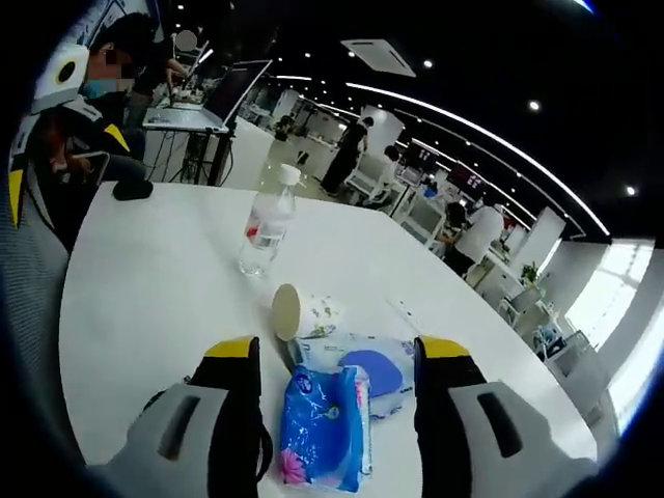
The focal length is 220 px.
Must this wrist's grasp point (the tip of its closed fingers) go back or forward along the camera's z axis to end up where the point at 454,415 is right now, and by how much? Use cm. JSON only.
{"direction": "back", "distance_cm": 8.4}

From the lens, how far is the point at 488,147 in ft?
12.96

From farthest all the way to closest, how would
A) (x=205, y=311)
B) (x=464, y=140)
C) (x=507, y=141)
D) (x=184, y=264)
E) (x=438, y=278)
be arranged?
(x=464, y=140) > (x=507, y=141) > (x=438, y=278) > (x=184, y=264) > (x=205, y=311)

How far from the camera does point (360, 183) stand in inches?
116.15

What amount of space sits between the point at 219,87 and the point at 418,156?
3366mm

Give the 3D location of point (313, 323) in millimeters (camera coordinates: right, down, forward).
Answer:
(-26, 92, 243)

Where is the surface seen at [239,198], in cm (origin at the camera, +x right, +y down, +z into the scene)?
(-25.2, -11.9, 52.2)

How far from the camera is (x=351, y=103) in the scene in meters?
5.29

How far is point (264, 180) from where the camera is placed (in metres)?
3.08

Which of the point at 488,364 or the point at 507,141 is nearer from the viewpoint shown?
the point at 488,364

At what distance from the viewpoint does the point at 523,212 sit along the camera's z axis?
4.30m

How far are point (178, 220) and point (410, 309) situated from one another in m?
0.52

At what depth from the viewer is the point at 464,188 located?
2.71 metres

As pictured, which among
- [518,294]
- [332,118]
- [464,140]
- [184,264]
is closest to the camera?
[184,264]

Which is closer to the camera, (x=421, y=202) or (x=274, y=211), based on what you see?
(x=274, y=211)

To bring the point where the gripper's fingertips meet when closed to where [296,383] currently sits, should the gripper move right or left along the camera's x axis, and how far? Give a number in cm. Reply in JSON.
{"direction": "left", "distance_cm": 5.1}

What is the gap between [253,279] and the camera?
12.75 inches

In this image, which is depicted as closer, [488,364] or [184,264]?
[184,264]

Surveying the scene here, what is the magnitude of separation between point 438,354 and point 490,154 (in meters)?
5.84

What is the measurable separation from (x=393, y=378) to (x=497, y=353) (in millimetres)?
475

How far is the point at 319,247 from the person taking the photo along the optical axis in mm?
511

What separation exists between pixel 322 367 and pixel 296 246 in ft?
0.98

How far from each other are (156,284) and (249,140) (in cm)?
185.9

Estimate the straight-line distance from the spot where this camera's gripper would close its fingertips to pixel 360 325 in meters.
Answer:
0.24

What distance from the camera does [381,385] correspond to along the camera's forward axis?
0.800ft

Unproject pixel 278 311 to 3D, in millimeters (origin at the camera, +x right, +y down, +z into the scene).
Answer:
(-73, 85, 261)

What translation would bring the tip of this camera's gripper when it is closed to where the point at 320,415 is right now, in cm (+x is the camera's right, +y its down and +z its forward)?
(-2.7, 10.7, 3.4)
